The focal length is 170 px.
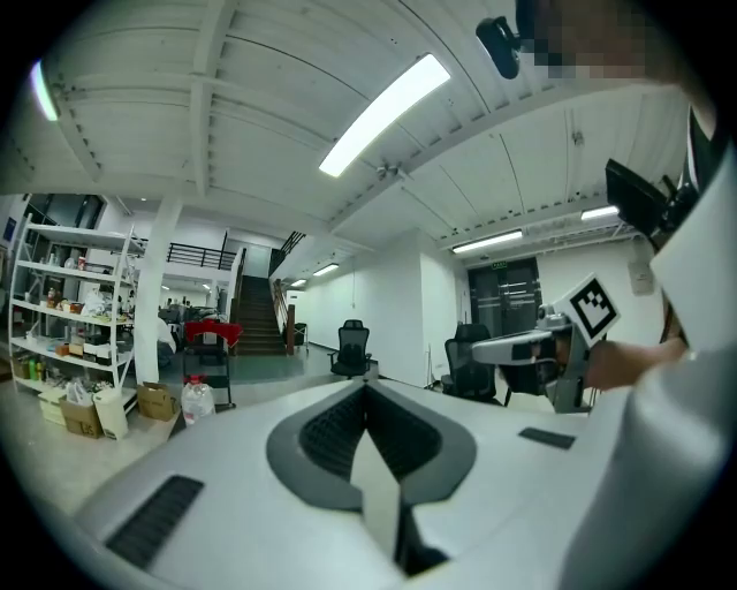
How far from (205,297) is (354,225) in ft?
25.203

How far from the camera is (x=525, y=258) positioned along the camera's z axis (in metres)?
3.381

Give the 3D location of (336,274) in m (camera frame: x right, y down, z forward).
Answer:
(-0.848, -0.590, 4.966)

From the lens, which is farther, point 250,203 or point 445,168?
point 250,203

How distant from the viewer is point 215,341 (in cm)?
305.9

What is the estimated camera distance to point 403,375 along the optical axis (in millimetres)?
2875

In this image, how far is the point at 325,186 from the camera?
2.002m

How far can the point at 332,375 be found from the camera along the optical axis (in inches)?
106.46

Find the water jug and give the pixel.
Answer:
[197,399]

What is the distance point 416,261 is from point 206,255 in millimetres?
8267

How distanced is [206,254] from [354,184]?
25.103ft

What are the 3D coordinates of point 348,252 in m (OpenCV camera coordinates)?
(-0.441, -1.051, 4.233)

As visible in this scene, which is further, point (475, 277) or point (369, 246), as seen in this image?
point (475, 277)

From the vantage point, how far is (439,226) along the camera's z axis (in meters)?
2.876

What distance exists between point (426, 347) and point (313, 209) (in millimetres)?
2878

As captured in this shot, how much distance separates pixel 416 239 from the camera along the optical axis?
298.2 centimetres

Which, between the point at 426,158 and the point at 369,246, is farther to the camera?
the point at 369,246

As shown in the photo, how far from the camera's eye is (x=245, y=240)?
24.574 feet
